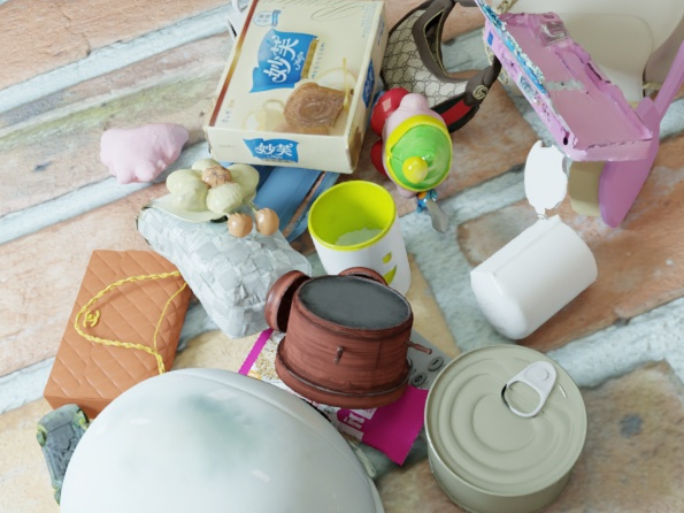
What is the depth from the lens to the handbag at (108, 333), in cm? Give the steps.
Edge pixels: (151, 251), (94, 417)
Physical size parallel to the image plane ~ 17.1 cm
Size in pixels = sqrt((151 - 94)**2 + (417 - 251)**2) = 176 px
Focal length ~ 1050 px
Depth = focal length * physical size / size in pixels = 1050 * 17.1 / 176 = 102.0 cm
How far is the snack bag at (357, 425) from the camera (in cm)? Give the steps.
Edge pixels: (259, 335), (422, 429)
Physical size parallel to the image plane ~ 17.0 cm
Size in pixels = sqrt((422 - 259)**2 + (429 - 335)**2) = 188 px
Depth = focal length * physical size / size in pixels = 1050 * 17.0 / 188 = 94.9 cm
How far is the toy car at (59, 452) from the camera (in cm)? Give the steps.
Edge pixels: (85, 414), (54, 498)
Physical size parallel to the image plane ~ 8.1 cm
Size in pixels = sqrt((85 - 54)**2 + (498 - 414)**2) = 90 px
Depth = focal length * physical size / size in pixels = 1050 * 8.1 / 90 = 94.5 cm
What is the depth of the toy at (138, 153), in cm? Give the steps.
Edge pixels: (99, 149), (188, 139)
Physical size parallel to the image plane ~ 10.1 cm
Size in pixels = sqrt((188 - 99)**2 + (149 - 139)**2) = 90 px
Depth = focal length * physical size / size in pixels = 1050 * 10.1 / 90 = 117.8 cm
